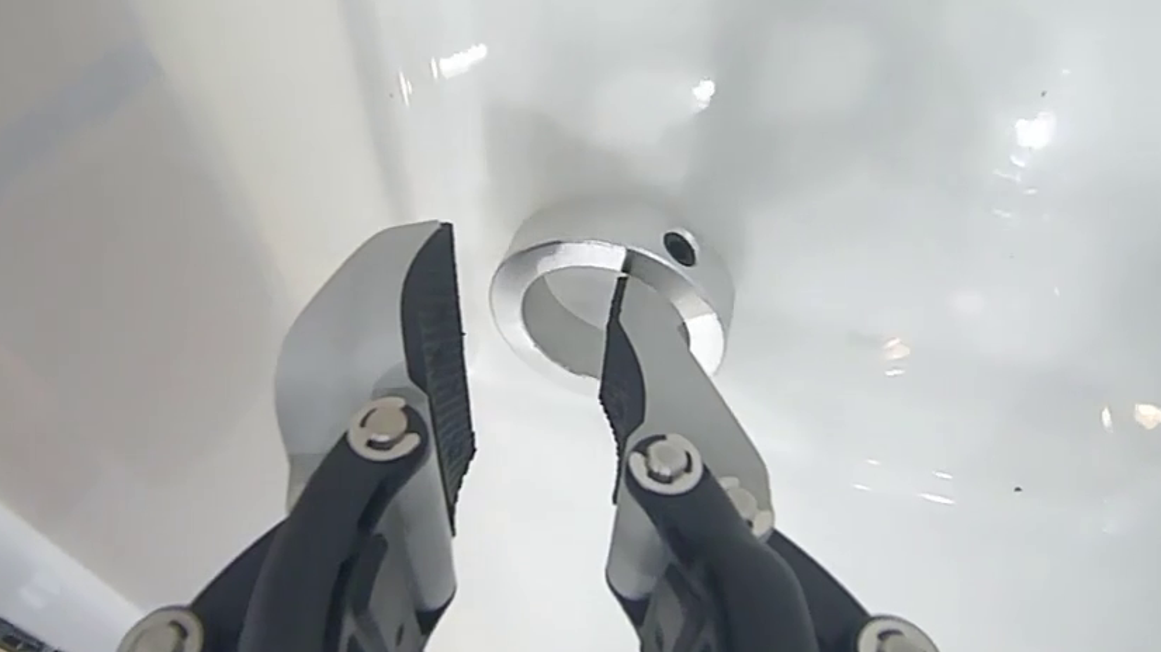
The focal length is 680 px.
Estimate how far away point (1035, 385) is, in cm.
13.1
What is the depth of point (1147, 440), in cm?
13.2
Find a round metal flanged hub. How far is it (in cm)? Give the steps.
Location: (561, 269)
Edges: (490, 299), (731, 281)
Apparent span = √((731 - 490)² + (299 - 281)²) = 242 px
Actual span ≈ 4.9 cm
Depth = focal length · actual span / apparent span = 680 · 4.9 / 242 = 13.8 cm
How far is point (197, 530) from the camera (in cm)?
17.6
